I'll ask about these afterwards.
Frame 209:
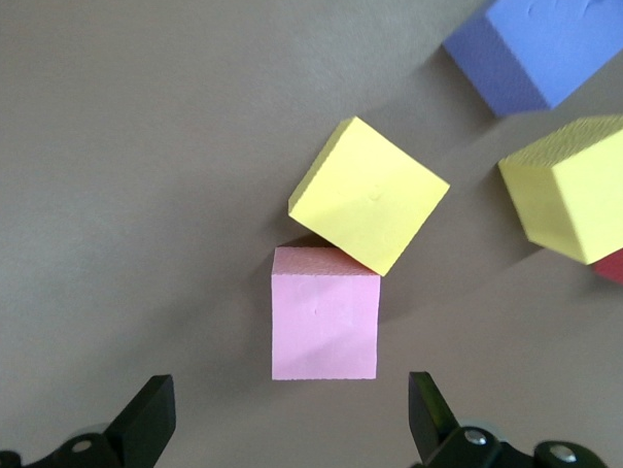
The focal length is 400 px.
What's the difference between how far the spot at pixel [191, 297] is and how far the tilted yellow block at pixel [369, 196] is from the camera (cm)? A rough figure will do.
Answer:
Around 7 cm deeper.
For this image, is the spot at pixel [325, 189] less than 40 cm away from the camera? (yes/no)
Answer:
yes
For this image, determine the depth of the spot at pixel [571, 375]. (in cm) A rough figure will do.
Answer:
30 cm, roughly.
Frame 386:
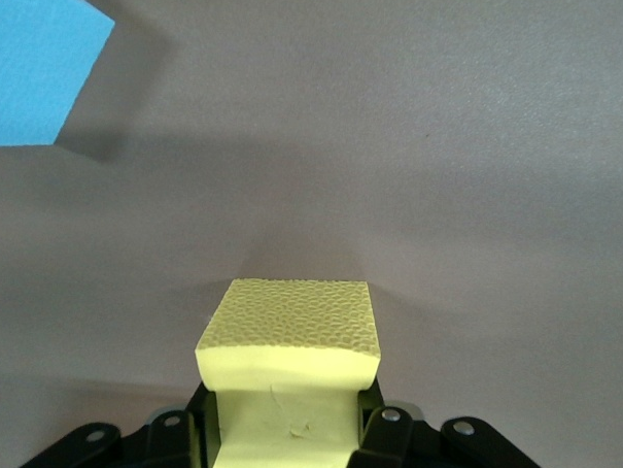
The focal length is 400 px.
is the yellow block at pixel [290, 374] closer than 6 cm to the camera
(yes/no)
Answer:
no
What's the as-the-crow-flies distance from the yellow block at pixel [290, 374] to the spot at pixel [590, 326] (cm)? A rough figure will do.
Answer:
roughly 15 cm
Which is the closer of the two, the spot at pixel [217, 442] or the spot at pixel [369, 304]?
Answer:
I'd say the spot at pixel [217, 442].
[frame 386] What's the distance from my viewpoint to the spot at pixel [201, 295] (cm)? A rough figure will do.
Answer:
The camera is 19 cm from the spot at pixel [201, 295].
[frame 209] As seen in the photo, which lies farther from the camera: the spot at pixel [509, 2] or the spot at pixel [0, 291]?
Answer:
That's the spot at pixel [0, 291].
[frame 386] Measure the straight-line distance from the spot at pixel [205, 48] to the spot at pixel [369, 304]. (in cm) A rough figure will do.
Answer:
It comes to 12 cm.
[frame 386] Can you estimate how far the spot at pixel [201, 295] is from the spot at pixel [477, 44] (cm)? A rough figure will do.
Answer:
I'd say 16 cm.
